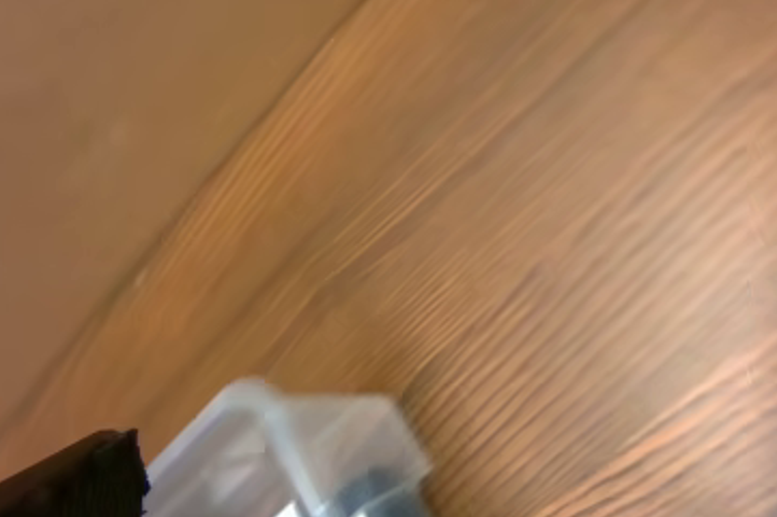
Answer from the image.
Is the container at [287, 468] further left than the gripper is?
Answer: Yep
Tool tip moves 0.12 meters along its heading. Still short of the container at [287, 468] afterwards?
Answer: Yep
